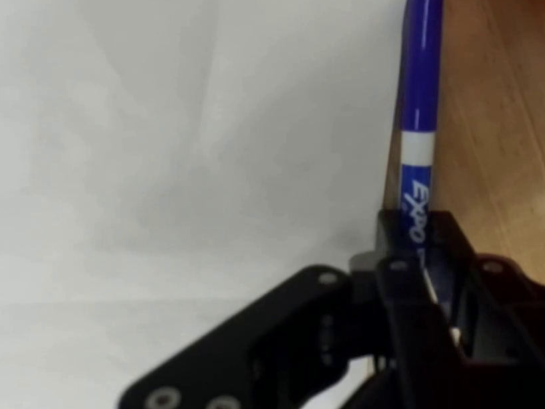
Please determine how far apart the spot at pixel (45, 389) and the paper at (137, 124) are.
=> 9.2 centimeters.
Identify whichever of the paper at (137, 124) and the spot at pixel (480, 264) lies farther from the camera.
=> The paper at (137, 124).
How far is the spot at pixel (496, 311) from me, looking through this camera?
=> 10.3 centimeters.
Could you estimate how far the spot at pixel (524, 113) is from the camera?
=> 16.9 centimeters.
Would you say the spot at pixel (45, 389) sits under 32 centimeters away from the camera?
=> Yes.
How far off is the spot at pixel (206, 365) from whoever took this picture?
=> 9.2 centimeters.
